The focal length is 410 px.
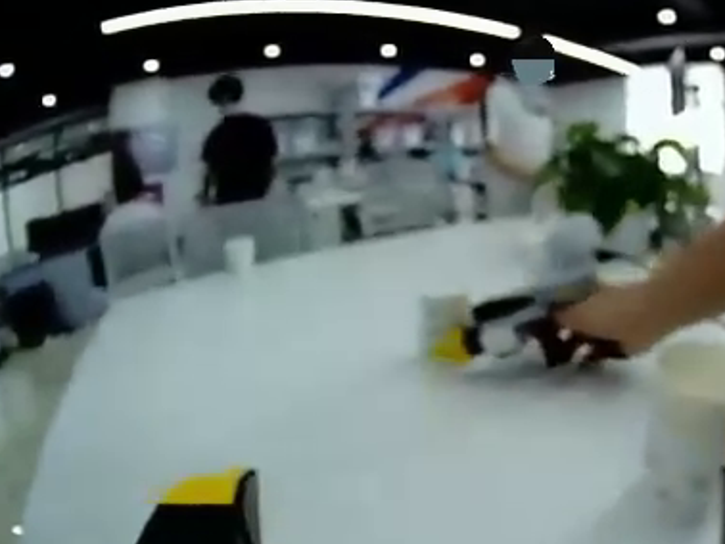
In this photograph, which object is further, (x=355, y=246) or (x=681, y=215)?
(x=355, y=246)

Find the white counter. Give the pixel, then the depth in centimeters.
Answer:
(401,464), 29.2 centimeters

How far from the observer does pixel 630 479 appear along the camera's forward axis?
0.213 meters

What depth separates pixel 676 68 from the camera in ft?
4.864

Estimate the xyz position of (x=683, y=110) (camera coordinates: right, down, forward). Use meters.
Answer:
(1.574, -0.903, 1.509)

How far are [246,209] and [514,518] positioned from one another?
125.7 cm

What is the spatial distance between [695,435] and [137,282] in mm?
2013

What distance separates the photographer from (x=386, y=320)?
0.591m

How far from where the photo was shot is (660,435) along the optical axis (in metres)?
0.163

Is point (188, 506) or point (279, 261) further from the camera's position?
point (279, 261)

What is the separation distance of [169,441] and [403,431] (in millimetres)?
238

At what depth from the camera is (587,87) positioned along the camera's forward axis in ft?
17.812

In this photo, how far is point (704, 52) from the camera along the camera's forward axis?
11.331 ft

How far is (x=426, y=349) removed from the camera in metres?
0.434

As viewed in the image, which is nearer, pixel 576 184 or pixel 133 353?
pixel 133 353

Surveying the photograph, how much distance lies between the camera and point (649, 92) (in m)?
4.518

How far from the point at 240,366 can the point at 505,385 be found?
0.327 meters

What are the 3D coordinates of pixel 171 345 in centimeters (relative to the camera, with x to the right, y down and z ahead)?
(-31.8, 10.9, 60.7)
